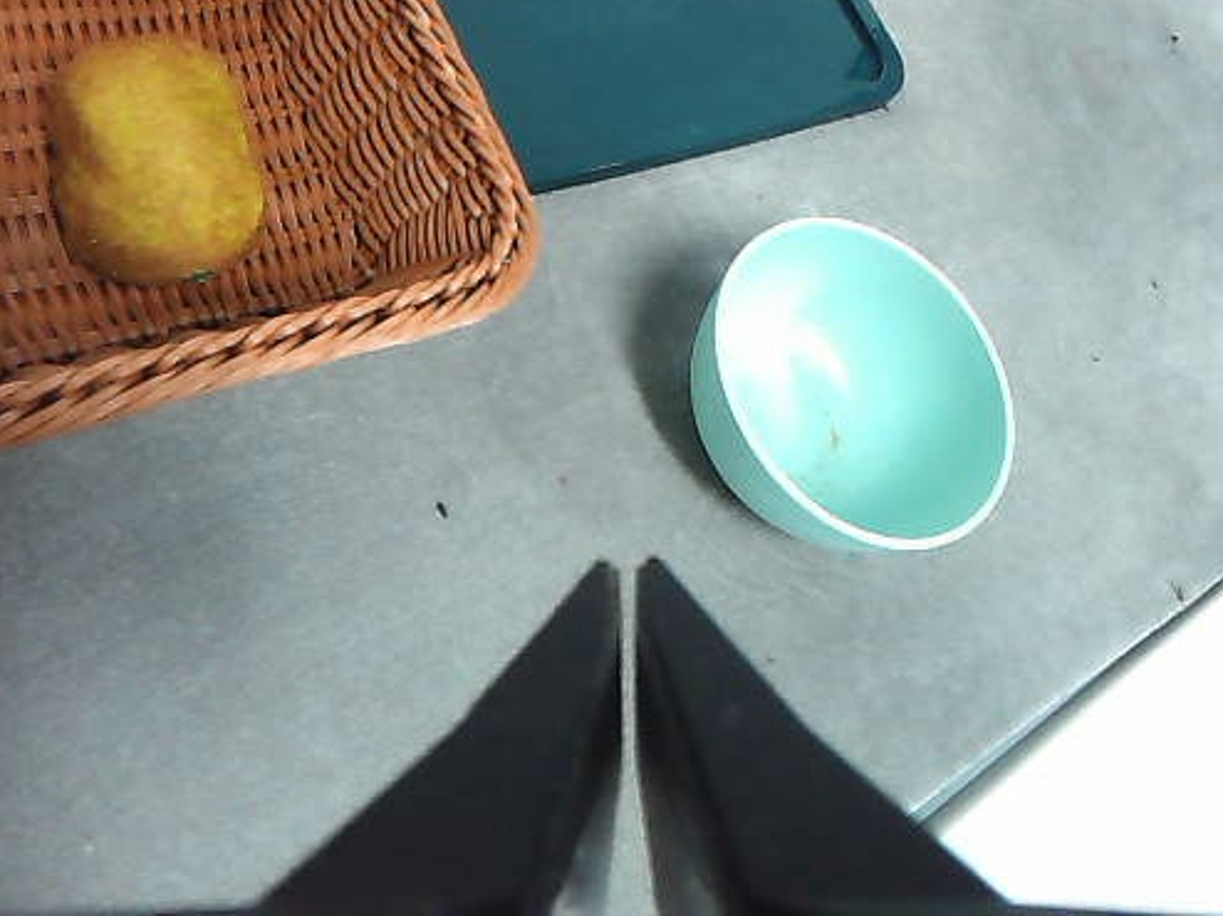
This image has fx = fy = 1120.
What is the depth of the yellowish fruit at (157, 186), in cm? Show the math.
Real size: about 6.7 cm
Opposite edges: (133, 40), (174, 282)
Size in pixels = sqrt((174 - 133)^2 + (282 - 40)^2) = 245 px
Depth = focal length * real size / size in pixels = 1120 * 6.7 / 245 = 30.6 cm
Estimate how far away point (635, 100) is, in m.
0.46
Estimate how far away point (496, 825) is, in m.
0.07
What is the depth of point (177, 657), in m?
0.30
